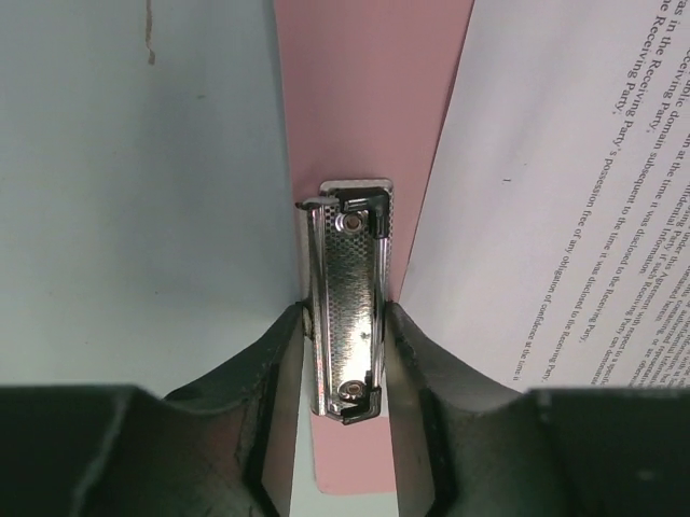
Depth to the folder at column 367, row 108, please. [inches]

The folder at column 367, row 108 has a depth from the camera of 4.5 in.

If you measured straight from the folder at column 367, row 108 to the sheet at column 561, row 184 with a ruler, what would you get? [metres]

Between the folder at column 367, row 108 and the sheet at column 561, row 184, the distance is 0.066 m.

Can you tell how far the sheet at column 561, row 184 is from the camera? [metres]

The depth of the sheet at column 561, row 184 is 0.129 m.

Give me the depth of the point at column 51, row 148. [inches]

The point at column 51, row 148 is at a depth of 4.7 in.

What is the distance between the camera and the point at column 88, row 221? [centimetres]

The camera sees the point at column 88, row 221 at a depth of 13.0 cm.

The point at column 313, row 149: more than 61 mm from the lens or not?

yes

